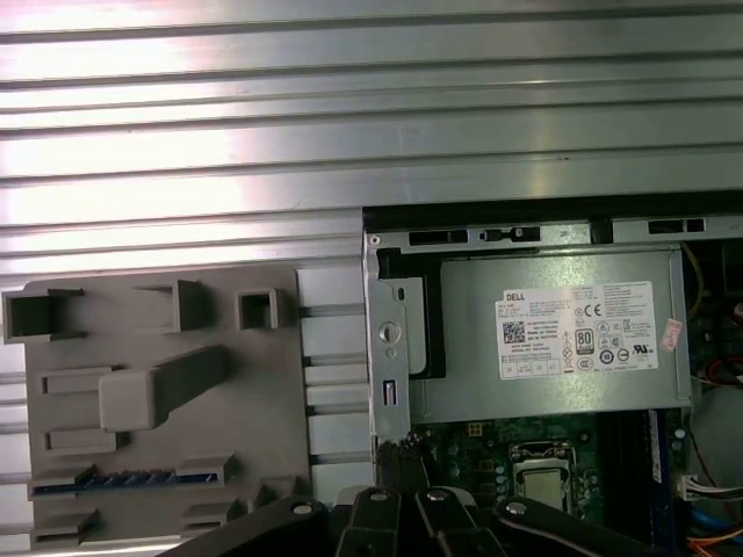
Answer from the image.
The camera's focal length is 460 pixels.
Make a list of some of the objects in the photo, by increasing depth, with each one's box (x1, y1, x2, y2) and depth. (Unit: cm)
1. blue RAM stick: [33, 470, 218, 495], 34.5 cm
2. green motherboard: [414, 414, 604, 523], 35.4 cm

